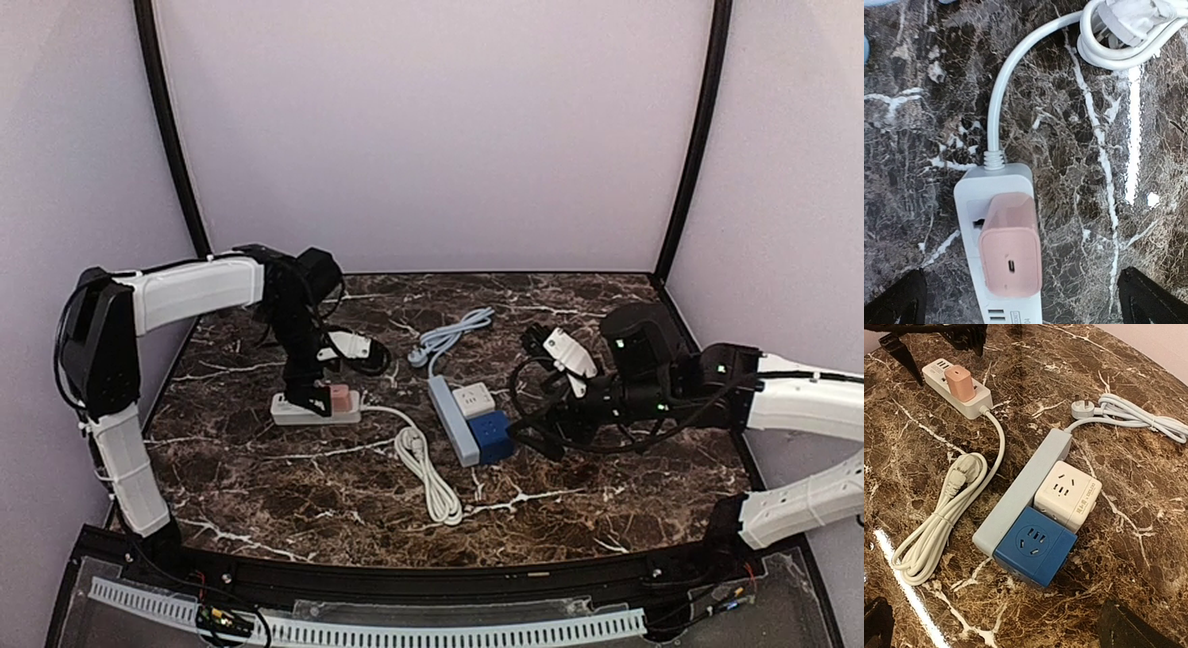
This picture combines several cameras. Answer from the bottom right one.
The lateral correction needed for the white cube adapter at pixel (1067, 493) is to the right.
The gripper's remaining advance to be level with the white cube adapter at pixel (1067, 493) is 15.6 cm.
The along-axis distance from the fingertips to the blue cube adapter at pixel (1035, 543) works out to 11.6 cm.
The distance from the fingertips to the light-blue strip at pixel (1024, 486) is 17.7 cm.
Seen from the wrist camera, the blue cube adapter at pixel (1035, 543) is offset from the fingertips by 3.6 cm right.
